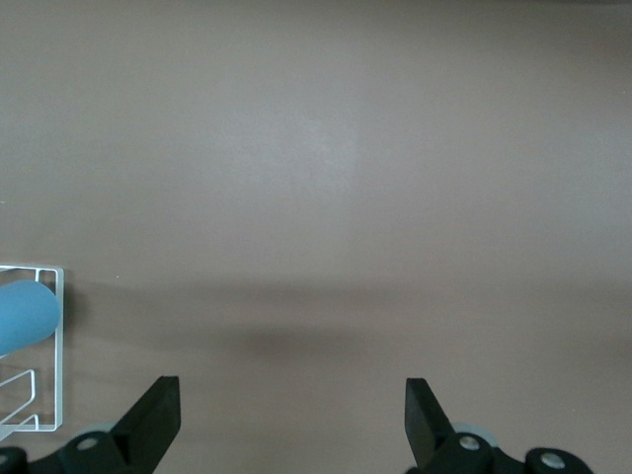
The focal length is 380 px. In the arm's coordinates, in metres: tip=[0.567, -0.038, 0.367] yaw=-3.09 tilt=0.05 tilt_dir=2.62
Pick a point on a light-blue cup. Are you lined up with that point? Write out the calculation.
Light-blue cup: pixel (30, 306)
Spot straight below the gripper: (300, 256)
Error right in the picture ≈ -0.306 m
Error up in the picture ≈ -0.037 m
Picture right, in the arm's axes = (cos(yaw), sin(yaw)) = (cos(-3.09), sin(-3.09)) = (-0.999, -0.052)
Picture up, in the arm's axes = (-sin(yaw), cos(yaw)) = (0.052, -0.999)
Move = error right × picture right + error up × picture up = -0.306 × (-0.999, -0.052) + (-0.037) × (0.052, -0.999) = (0.304, 0.053) m
Goal = tip + move = (0.567, -0.038) + (0.304, 0.053) = (0.871, 0.015) m
Distance to move = √(0.304² + 0.053²) = 0.309 m
Lined up (within 0.02 m)? 0.309 ≥ 0.02, so no
